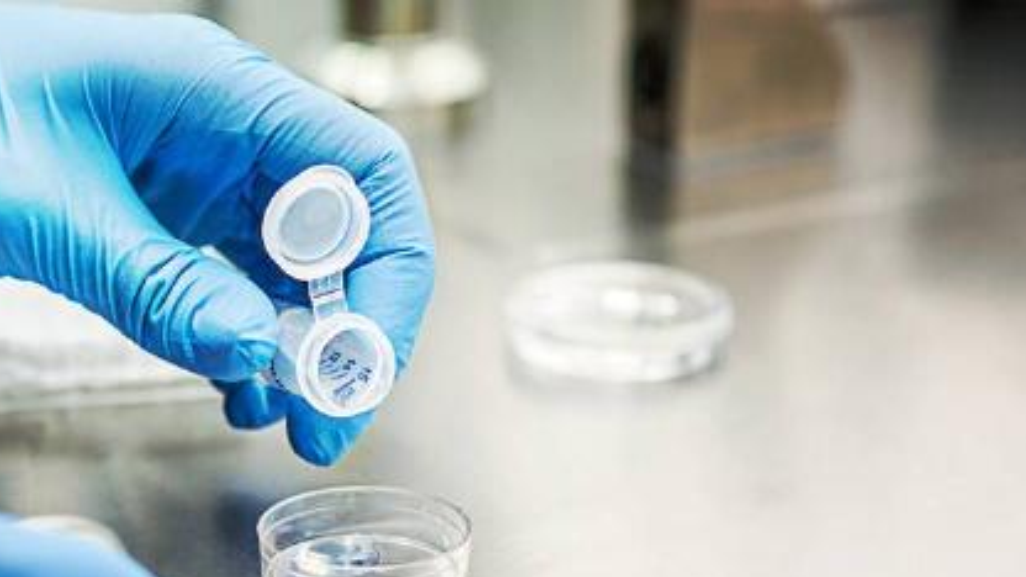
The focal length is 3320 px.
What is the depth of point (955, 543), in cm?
55.8
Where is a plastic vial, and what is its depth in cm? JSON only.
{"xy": [326, 326], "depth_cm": 54.8}
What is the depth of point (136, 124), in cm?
56.8
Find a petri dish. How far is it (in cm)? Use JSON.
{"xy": [617, 324], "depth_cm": 63.2}
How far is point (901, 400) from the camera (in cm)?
60.8
